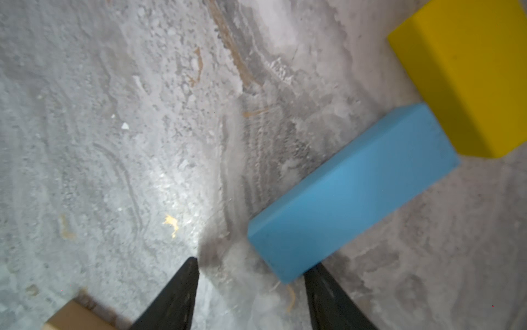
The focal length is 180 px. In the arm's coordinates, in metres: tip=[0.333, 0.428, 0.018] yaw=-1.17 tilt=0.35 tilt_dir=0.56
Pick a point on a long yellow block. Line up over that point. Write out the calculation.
Long yellow block: at (460, 45)
Where the gripper would land: (254, 265)
Offset right in the image ≈ 0.075 m
Offset up in the image ≈ 0.093 m
Image right, in the arm's axes = (cos(yaw), sin(yaw)) = (cos(-1.17), sin(-1.17)) = (0.390, -0.921)
Image up, in the arm's axes = (-sin(yaw), cos(yaw)) = (0.921, 0.390)
Move = offset right × image right + offset up × image up = 0.075 × (0.390, -0.921) + 0.093 × (0.921, 0.390) = (0.115, -0.033) m
Target = tip + move = (0.333, 0.428) + (0.115, -0.033) = (0.448, 0.395) m
Length of the move = √(0.115² + (-0.033)²) = 0.120 m
Lined up before moving (within 0.02 m)? 0.120 ≥ 0.02, so no
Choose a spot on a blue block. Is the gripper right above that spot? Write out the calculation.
Blue block: at (401, 156)
Where the gripper would land: (254, 265)
Offset right in the image ≈ 0.058 m
Offset up in the image ≈ 0.056 m
Image right, in the arm's axes = (cos(yaw), sin(yaw)) = (cos(-1.17), sin(-1.17)) = (0.390, -0.921)
Image up, in the arm's axes = (-sin(yaw), cos(yaw)) = (0.921, 0.390)
Move = offset right × image right + offset up × image up = 0.058 × (0.390, -0.921) + 0.056 × (0.921, 0.390) = (0.074, -0.032) m
Target = tip + move = (0.333, 0.428) + (0.074, -0.032) = (0.407, 0.396) m
Length of the move = √(0.074² + (-0.032)²) = 0.081 m
Lined up (within 0.02 m)? 0.081 ≥ 0.02, so no
